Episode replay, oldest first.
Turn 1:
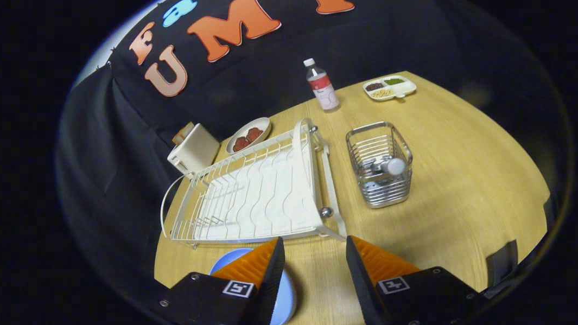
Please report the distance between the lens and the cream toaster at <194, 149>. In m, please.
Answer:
0.592 meters
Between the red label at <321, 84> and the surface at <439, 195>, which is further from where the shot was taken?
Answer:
The red label at <321, 84>
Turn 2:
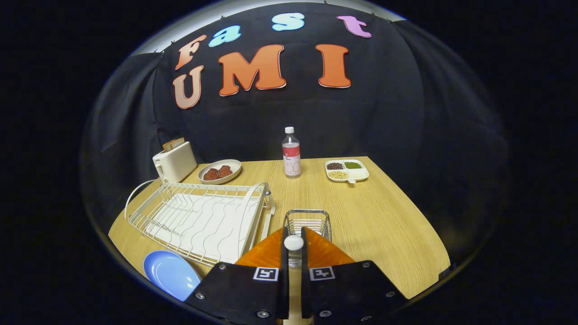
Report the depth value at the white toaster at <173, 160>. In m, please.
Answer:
0.474 meters
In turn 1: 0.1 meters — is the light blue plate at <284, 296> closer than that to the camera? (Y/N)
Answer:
N
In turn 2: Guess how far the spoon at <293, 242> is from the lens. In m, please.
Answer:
0.102 meters
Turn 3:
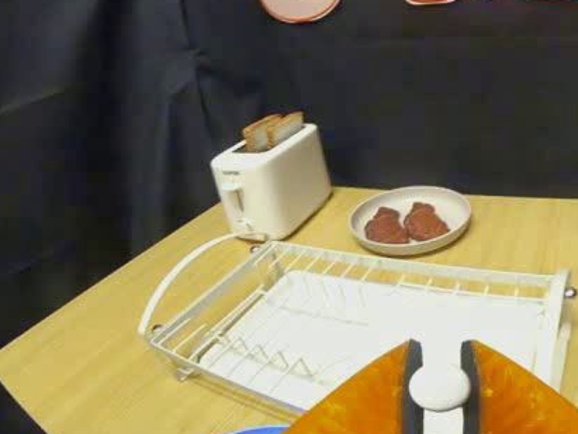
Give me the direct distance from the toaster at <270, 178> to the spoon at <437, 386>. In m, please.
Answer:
0.628 meters
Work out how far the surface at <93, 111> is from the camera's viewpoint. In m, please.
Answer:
1.039 meters
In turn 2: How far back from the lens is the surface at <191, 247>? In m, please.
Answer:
0.224 meters
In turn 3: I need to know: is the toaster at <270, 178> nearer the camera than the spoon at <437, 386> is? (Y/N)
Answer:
N
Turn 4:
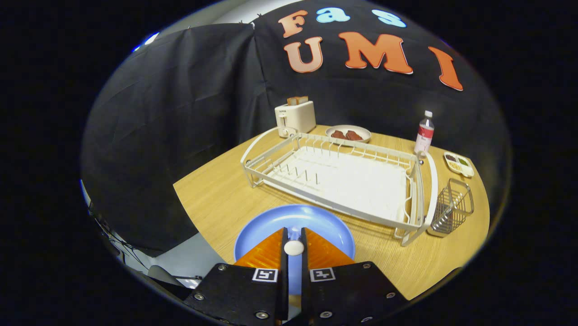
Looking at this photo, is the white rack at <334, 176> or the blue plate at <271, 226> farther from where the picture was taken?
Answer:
The white rack
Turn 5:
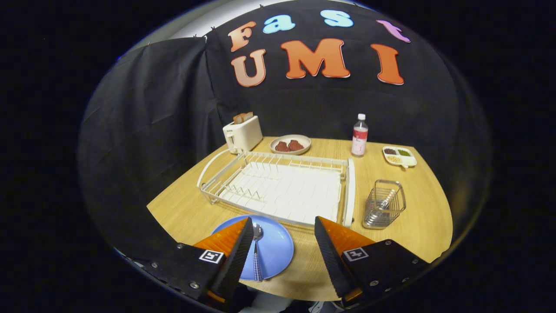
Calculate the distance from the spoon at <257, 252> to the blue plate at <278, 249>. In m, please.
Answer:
0.044 meters
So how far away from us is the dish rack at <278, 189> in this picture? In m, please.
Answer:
0.414 meters
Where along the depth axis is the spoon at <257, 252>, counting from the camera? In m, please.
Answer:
0.231 meters
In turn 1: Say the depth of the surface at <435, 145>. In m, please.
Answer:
0.239 meters
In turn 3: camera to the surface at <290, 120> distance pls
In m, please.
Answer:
0.795 meters
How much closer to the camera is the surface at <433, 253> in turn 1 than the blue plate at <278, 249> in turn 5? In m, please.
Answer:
0.102 meters
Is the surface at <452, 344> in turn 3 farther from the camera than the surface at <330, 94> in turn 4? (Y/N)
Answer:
N
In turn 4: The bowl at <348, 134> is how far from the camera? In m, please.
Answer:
0.584 meters
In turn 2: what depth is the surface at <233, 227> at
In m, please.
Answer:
0.296 meters
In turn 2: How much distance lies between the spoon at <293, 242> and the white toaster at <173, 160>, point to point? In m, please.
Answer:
0.637 meters
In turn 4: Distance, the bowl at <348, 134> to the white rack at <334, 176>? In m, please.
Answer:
0.325 meters
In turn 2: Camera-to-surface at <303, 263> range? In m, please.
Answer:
0.079 meters
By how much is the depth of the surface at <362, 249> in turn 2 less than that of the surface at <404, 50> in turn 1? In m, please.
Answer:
0.228 meters
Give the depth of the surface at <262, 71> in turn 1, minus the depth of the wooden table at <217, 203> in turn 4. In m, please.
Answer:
0.291 meters
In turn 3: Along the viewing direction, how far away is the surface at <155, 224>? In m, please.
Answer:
1.175 meters
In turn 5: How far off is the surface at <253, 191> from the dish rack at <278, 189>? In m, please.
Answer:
0.076 meters
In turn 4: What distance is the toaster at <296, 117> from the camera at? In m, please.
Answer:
0.558 meters
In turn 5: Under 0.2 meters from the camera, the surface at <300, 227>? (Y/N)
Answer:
N
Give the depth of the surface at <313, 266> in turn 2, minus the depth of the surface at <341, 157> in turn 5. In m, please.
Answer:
-0.469 meters
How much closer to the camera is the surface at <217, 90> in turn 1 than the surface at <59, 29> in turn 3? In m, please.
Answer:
0.229 meters
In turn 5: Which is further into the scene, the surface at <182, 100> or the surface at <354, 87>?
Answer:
The surface at <182, 100>
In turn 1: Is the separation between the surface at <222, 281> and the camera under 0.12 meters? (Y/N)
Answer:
Y
